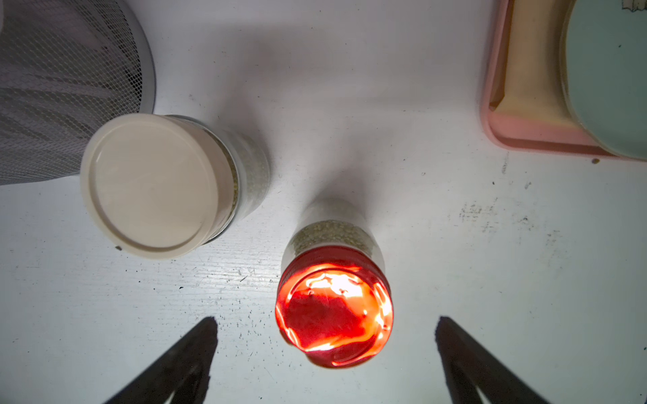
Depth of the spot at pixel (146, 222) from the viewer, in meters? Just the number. 0.134
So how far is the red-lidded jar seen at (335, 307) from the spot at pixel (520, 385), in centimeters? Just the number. 7.1
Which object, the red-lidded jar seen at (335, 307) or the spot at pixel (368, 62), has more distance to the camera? spot at pixel (368, 62)
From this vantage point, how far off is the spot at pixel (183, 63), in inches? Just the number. 8.9
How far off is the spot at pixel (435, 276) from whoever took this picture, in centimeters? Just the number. 25.8
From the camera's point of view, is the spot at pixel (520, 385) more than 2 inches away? Yes
